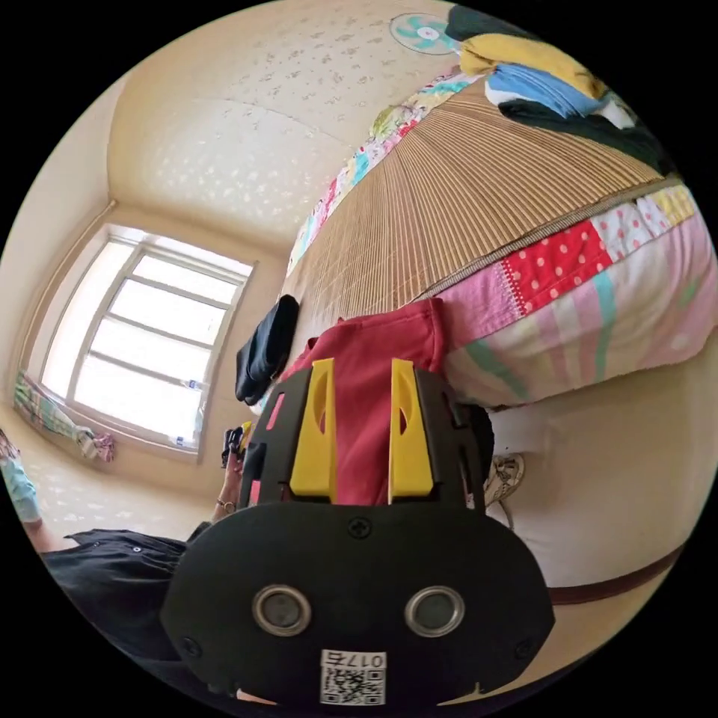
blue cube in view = NO
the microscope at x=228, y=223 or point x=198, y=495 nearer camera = not visible
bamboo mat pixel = x=449, y=209
